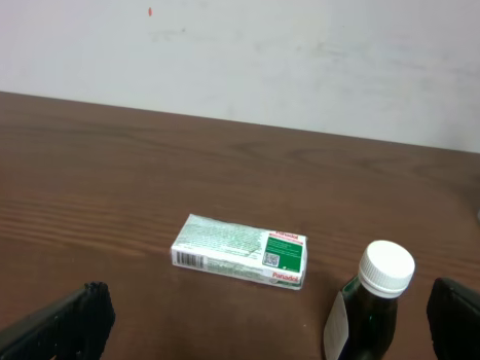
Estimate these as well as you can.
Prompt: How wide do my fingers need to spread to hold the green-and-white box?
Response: 4.9 cm

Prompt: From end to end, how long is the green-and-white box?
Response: 12.2 cm

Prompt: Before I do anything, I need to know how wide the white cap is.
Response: 3.0 cm

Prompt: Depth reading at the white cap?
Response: 19.5 cm

